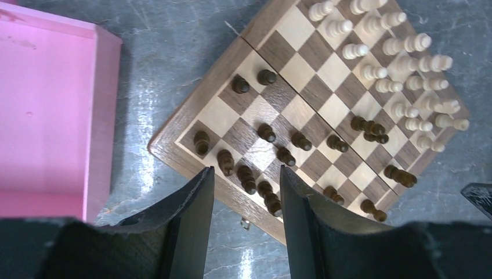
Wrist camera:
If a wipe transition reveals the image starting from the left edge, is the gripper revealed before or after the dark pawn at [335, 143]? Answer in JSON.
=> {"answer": "before"}
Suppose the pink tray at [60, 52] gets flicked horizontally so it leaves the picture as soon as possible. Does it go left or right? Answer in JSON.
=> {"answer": "left"}
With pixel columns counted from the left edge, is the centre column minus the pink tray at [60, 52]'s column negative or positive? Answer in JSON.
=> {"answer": "positive"}
